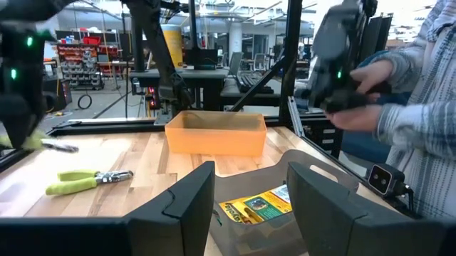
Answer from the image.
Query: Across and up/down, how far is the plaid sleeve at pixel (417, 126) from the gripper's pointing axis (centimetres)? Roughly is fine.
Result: right by 24cm / down by 5cm
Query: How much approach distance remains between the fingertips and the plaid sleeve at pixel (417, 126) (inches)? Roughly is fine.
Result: approximately 8in
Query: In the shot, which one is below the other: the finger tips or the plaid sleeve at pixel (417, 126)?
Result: the finger tips
